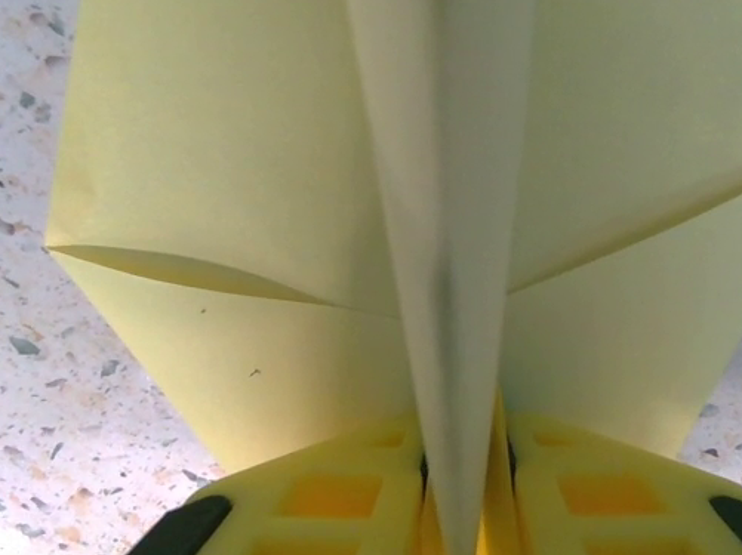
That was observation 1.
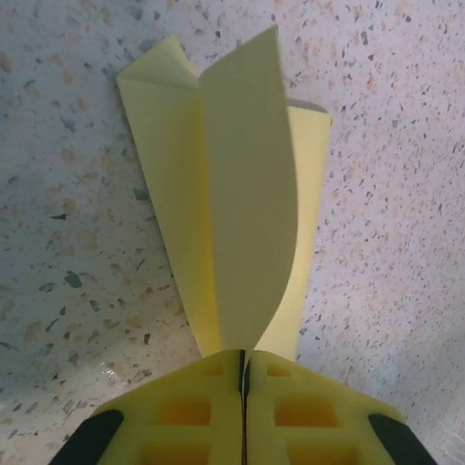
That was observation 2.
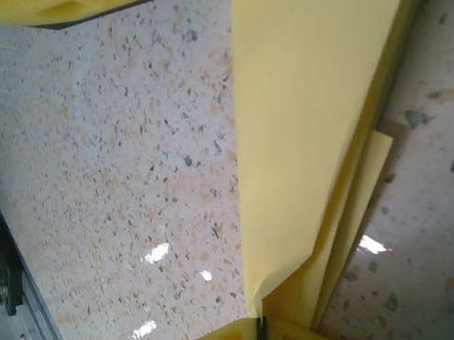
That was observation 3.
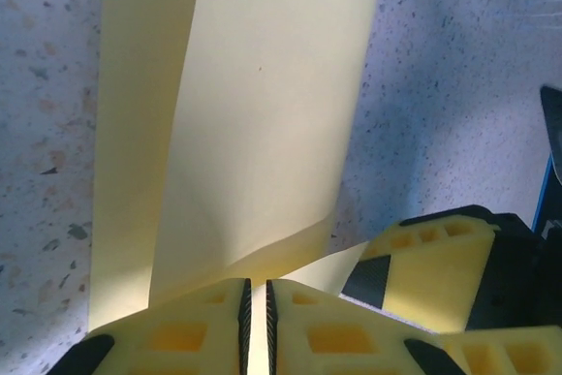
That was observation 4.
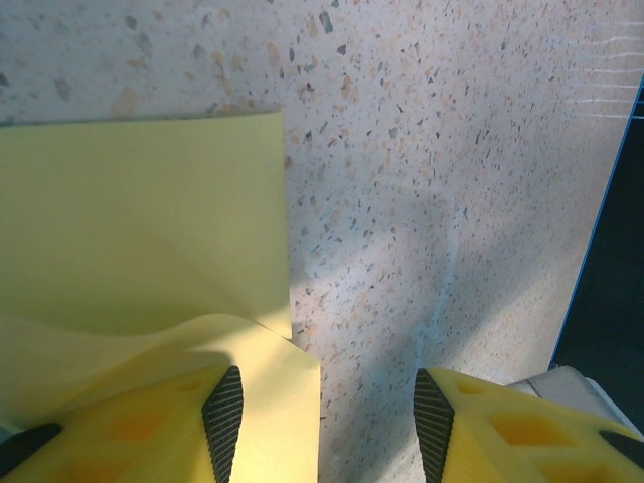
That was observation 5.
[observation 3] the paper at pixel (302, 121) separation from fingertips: 5.6 centimetres
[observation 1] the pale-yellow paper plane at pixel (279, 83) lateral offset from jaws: 2.5 centimetres to the left
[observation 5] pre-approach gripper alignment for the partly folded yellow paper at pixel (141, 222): 3.3 centimetres to the left and 4.4 centimetres up
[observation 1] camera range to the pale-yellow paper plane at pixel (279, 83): 7.6 centimetres
